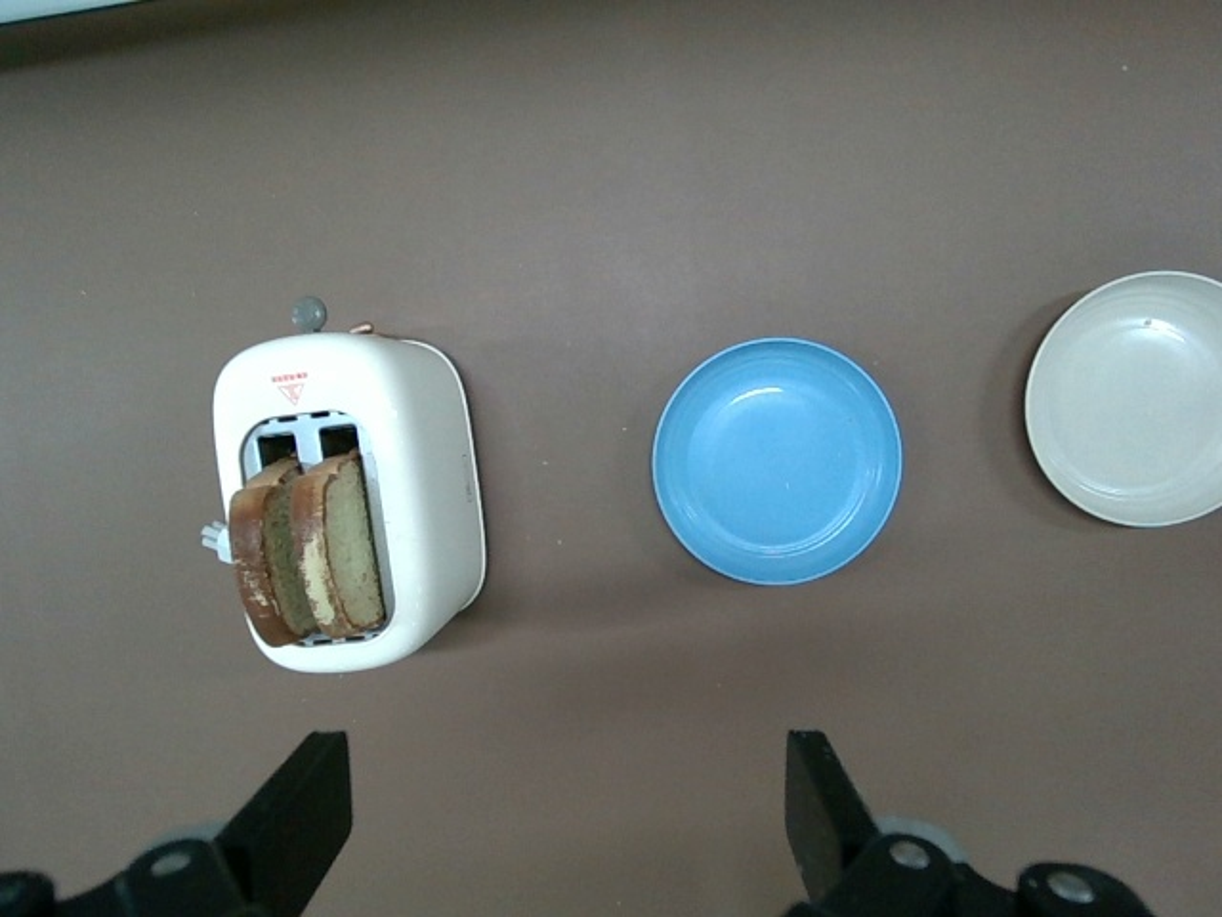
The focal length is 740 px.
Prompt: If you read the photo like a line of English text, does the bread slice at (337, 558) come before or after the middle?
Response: before

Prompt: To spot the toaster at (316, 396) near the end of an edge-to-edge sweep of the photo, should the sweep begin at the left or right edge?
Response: right

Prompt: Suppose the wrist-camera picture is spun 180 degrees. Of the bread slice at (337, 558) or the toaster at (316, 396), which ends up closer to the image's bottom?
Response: the toaster

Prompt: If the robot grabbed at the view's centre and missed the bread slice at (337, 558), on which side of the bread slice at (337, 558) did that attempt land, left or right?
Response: right

